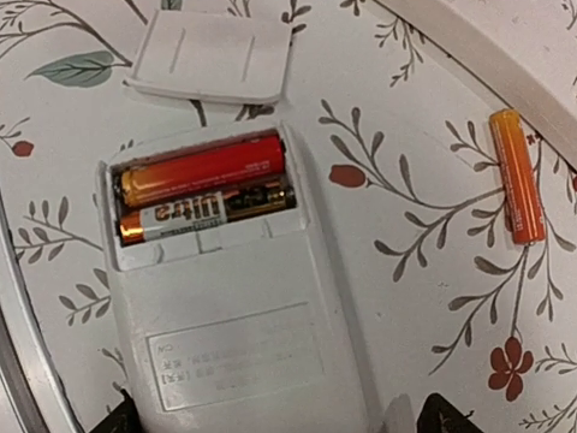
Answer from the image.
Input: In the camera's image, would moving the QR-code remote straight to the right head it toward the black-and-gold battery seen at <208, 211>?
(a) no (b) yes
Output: (a)
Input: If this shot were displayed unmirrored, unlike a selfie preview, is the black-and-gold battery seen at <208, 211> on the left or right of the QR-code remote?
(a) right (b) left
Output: (b)
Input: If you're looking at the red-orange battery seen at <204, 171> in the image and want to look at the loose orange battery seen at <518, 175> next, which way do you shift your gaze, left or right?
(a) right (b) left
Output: (a)
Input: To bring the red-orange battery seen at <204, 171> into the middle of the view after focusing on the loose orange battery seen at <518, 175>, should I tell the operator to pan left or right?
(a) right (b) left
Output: (b)
